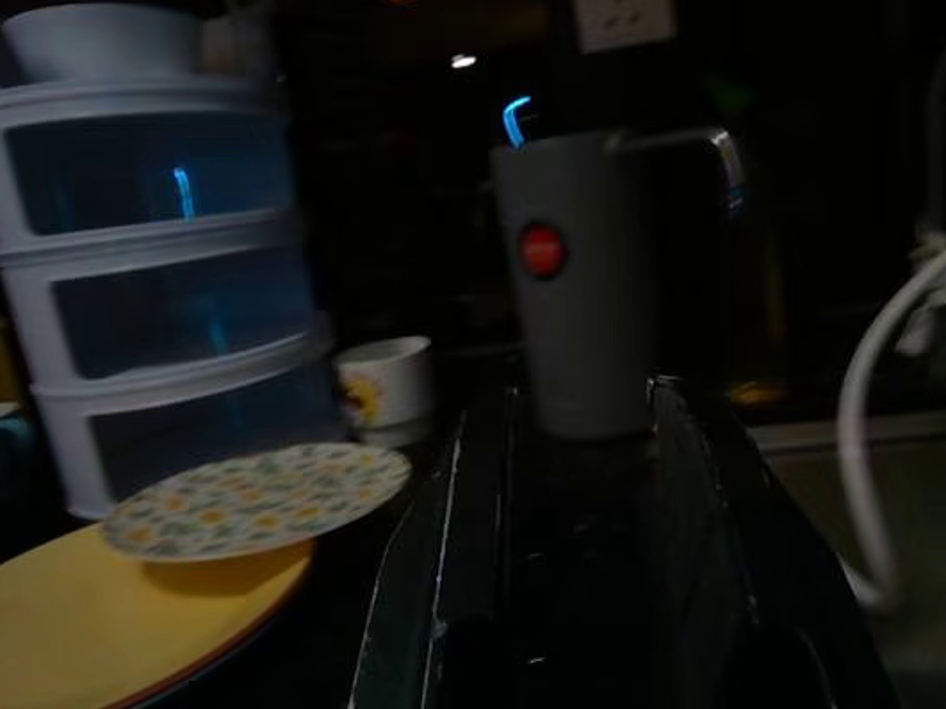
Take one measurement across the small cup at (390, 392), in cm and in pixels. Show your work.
Actual span ≈ 7.5 cm
Edge pixels: (347, 396), (434, 388)
Span in the image = √((434 − 347)² + (396 − 388)²) = 87 px
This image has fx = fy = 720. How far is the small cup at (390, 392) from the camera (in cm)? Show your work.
Depth = focal length × actual span / span in the image = 720 × 7.5 / 87 = 62.1 cm
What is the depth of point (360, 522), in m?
0.486
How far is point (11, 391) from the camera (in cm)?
67.2
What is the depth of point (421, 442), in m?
0.632
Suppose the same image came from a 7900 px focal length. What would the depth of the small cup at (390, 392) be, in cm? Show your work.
Depth = focal length × actual span / span in the image = 7900 × 7.5 / 87 = 681.0 cm
